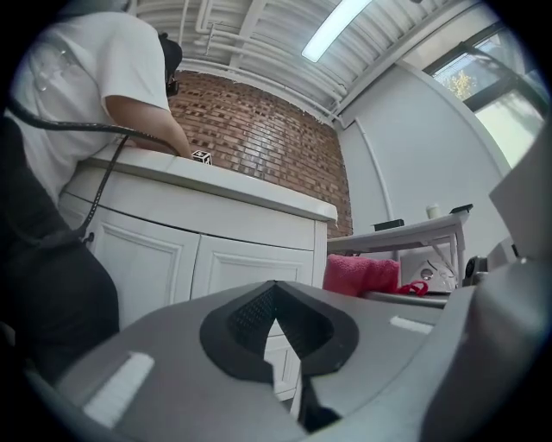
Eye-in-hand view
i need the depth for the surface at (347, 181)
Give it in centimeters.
142.4 cm
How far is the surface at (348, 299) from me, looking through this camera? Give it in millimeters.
71 mm
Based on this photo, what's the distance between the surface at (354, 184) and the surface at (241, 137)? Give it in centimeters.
128.1 cm
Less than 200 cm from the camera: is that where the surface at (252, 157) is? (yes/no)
Yes
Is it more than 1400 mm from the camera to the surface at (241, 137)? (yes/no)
No
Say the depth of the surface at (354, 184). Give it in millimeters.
1355 mm
